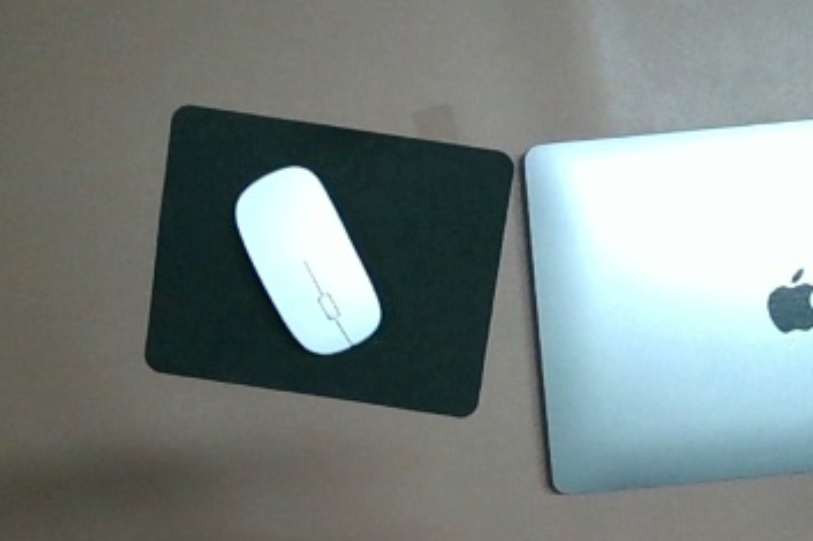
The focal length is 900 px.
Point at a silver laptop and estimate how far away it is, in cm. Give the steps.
Pixel: (784, 298)
Endpoints: (777, 125), (808, 471)
Apparent span = √((808 - 777)² + (471 - 125)²) = 347 px
Physical span ≈ 21.0 cm
Distance from the camera = focal length · physical span / apparent span = 900 · 21.0 / 347 = 54.5 cm
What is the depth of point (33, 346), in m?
0.547
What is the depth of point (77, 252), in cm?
54.0
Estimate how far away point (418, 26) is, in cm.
52.5
